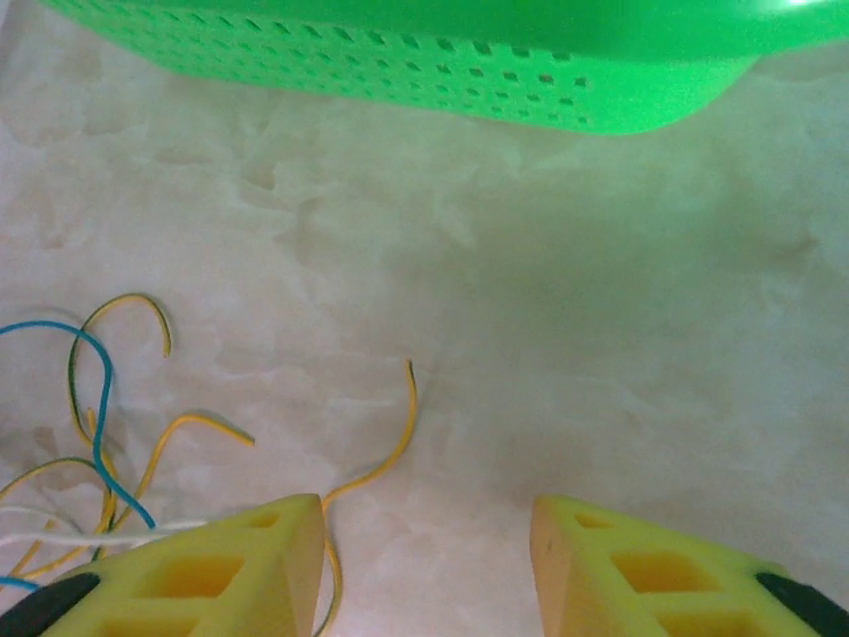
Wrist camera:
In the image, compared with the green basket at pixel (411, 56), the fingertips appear lower.
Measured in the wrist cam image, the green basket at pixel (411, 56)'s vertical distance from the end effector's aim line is 8 cm up.
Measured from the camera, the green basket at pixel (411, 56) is 11 cm away.
